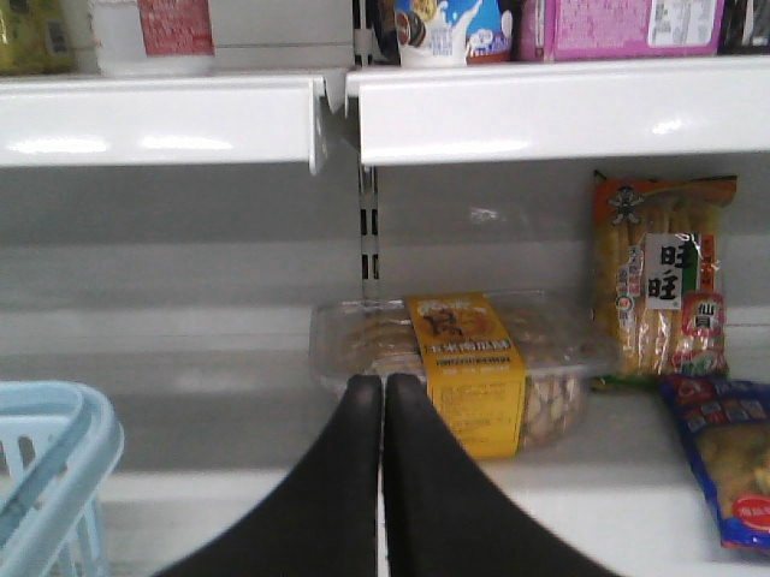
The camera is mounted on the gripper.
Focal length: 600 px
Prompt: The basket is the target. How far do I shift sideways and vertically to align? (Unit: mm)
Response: left 134 millimetres / down 106 millimetres

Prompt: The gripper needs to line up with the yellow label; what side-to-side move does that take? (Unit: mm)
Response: right 68 millimetres

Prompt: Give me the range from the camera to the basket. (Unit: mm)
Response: about 234 millimetres

